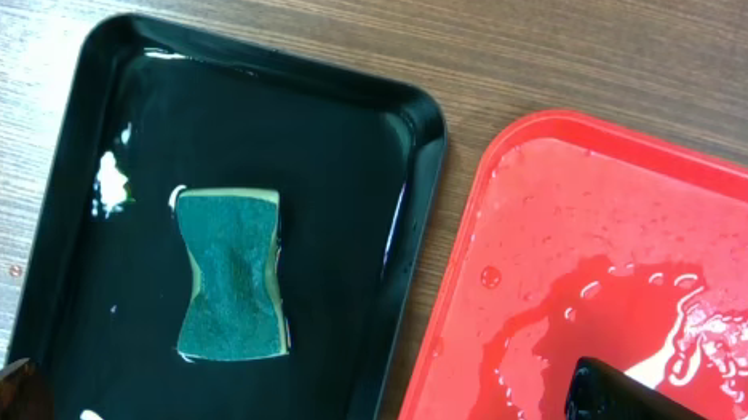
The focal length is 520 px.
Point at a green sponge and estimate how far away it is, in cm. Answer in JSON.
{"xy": [234, 323], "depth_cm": 27.0}
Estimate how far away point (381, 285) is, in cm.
30.0
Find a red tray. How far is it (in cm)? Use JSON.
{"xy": [635, 261], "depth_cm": 30.6}
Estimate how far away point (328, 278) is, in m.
0.300
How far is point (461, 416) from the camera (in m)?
0.304
